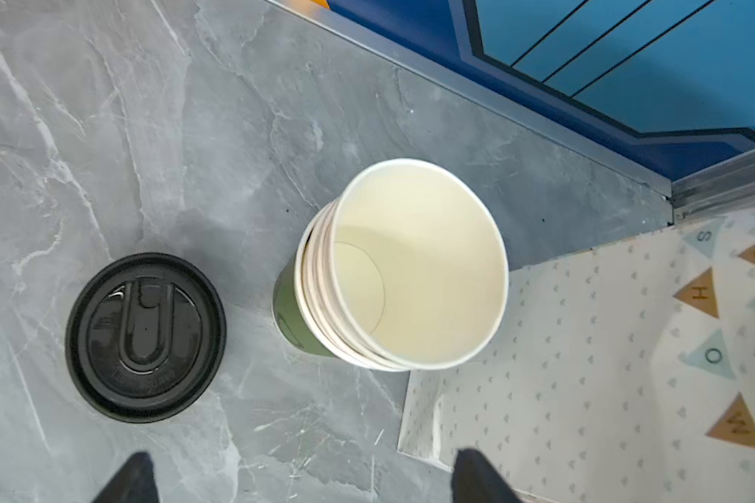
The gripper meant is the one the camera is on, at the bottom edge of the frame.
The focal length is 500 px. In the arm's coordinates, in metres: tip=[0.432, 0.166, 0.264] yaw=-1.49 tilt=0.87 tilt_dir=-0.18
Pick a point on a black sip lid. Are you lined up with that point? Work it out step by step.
Black sip lid: at (147, 315)
Spot straight below the gripper: (186, 420)
Gap right in the picture ≈ -0.030 m
Gap up in the picture ≈ 0.055 m
Picture right, in the arm's axes = (cos(yaw), sin(yaw)) = (cos(-1.49), sin(-1.49)) = (0.081, -0.997)
Picture up, in the arm's axes = (-sin(yaw), cos(yaw)) = (0.997, 0.081)
Move = gap right × picture right + gap up × picture up = -0.030 × (0.081, -0.997) + 0.055 × (0.997, 0.081) = (0.052, 0.034) m
Goal = tip + move = (0.432, 0.166) + (0.052, 0.034) = (0.484, 0.200) m
Distance to move = √(0.052² + 0.034²) = 0.062 m
Lined up (within 0.02 m)? 0.062 ≥ 0.02, so no
